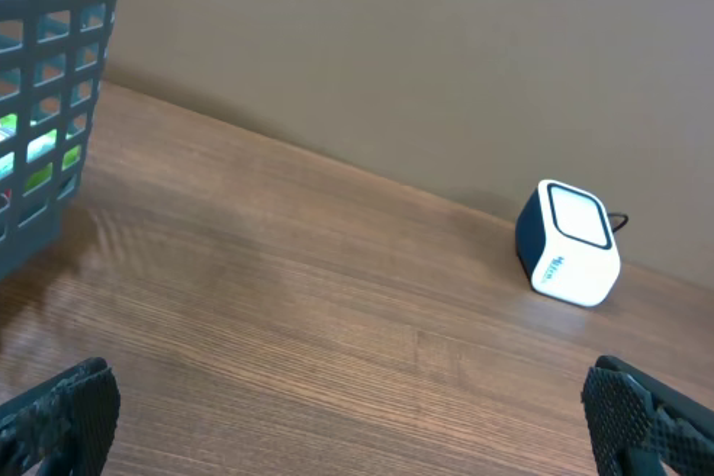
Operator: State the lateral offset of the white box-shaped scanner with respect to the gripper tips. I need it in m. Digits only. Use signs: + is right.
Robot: 0.218
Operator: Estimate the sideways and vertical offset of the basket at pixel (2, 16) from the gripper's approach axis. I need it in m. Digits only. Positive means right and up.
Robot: -0.144, 0.062
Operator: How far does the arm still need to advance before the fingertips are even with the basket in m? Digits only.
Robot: 0.137
